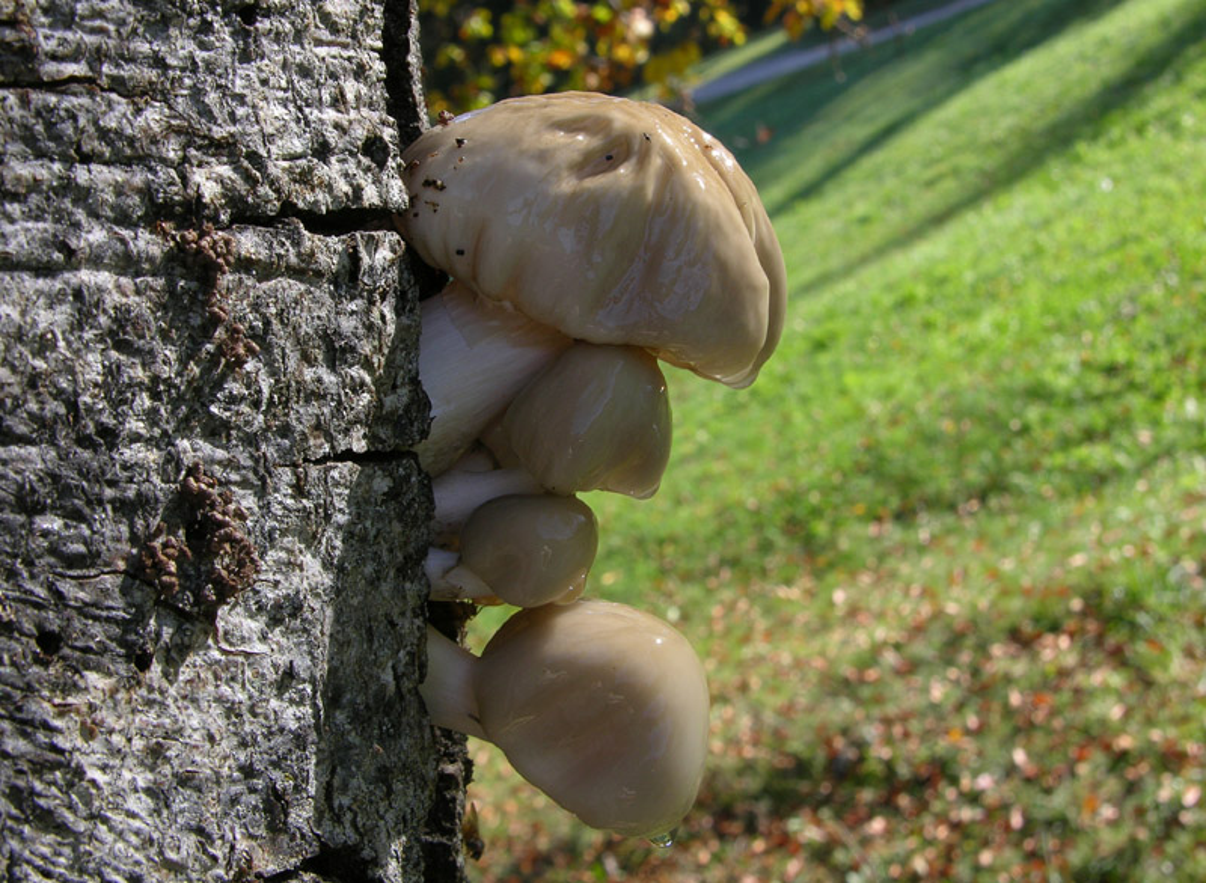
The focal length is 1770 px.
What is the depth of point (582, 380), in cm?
31.0
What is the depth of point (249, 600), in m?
0.287
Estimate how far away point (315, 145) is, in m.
0.293
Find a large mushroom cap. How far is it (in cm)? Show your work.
Location: (605, 228)
Edge pixels: (412, 146), (783, 303)
Span in pixels = sqrt((783 - 412)^2 + (303 - 146)^2) = 403 px
Physical span: about 6.9 cm
Depth = focal length * physical span / span in pixels = 1770 * 6.9 / 403 = 30.3 cm
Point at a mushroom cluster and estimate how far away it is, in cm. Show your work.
Location: (575, 418)
Edge pixels: (569, 803), (581, 92)
Span in pixels = sqrt((581 - 569)^2 + (803 - 92)^2) = 711 px
Physical span: about 12.6 cm
Depth = focal length * physical span / span in pixels = 1770 * 12.6 / 711 = 31.4 cm
